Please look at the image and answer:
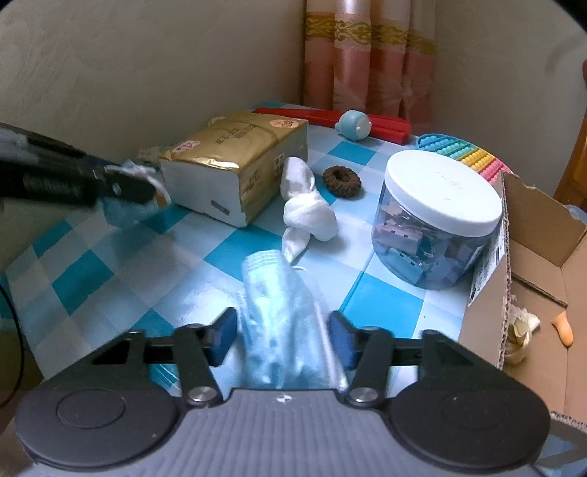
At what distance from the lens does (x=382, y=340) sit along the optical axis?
0.091 metres

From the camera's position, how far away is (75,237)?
226 mm

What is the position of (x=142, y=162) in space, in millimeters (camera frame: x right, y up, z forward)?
(-187, 115, 308)

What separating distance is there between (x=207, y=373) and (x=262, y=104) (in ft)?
1.796

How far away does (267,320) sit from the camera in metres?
0.135

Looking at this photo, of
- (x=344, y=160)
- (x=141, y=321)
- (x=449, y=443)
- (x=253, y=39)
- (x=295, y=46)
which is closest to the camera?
(x=449, y=443)

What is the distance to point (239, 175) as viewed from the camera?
0.194 metres

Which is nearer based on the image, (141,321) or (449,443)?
(449,443)

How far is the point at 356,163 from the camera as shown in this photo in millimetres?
322

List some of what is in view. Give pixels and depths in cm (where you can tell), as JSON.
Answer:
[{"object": "small blue ball-like toy", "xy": [354, 125], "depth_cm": 34.6}, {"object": "open cardboard box", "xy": [532, 235]}, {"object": "knotted white cloth", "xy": [306, 209], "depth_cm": 20.0}, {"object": "tabletop", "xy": [121, 257], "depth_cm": 20.8}, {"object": "red bat-shaped toy", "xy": [330, 117], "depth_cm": 40.2}, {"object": "clear jar", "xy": [437, 220]}]

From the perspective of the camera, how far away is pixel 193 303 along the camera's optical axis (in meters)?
0.179

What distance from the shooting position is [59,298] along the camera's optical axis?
6.80 inches

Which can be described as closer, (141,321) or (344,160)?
(141,321)

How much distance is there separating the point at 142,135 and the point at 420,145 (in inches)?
15.98

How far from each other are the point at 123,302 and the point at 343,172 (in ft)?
0.797

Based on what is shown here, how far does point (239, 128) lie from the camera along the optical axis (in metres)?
0.246

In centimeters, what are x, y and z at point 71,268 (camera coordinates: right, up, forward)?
(-20.0, -1.6, 19.7)

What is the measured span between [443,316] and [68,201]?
239mm
